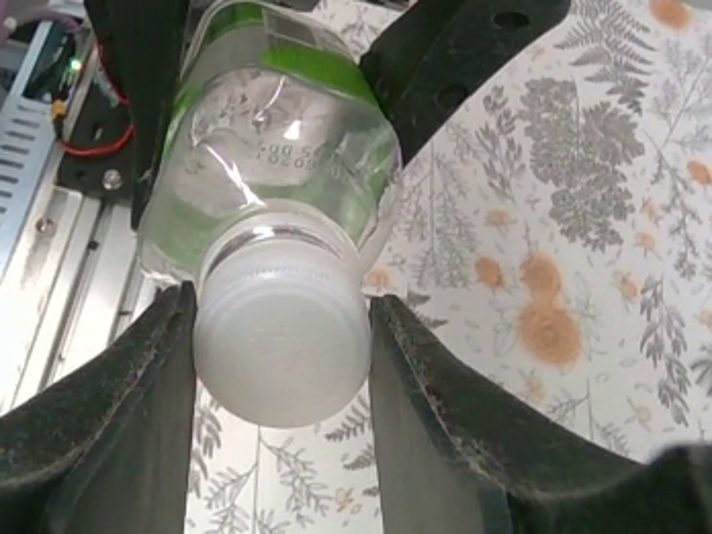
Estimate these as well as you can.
Query: Estimate the distance between the camera and the spot at x=54, y=391. Roughly is fine.
Result: 10 centimetres
Query: Depth of the spot at x=461, y=414 from the viewer? Roughly is fine.
Result: 9 centimetres
Query: In terms of distance from the camera, does the spot at x=273, y=123 exceed the spot at x=318, y=379?
Result: yep
Query: How far does the white cap at x=283, y=324 sit from the spot at x=234, y=336? Roughly is fine.
Result: 1 centimetre
Query: If you measured straight from the spot at x=54, y=391 to the spot at x=461, y=414 with a ruler, what would you get? Roughly is fine.
Result: 5 centimetres
Query: At what distance from the camera does the white cap at x=283, y=324 appear? Roughly is fine.
Result: 14 centimetres
Query: With the spot at x=234, y=336 as zero, what's the depth of the spot at x=262, y=1? Roughly is fine.
Result: 8 centimetres
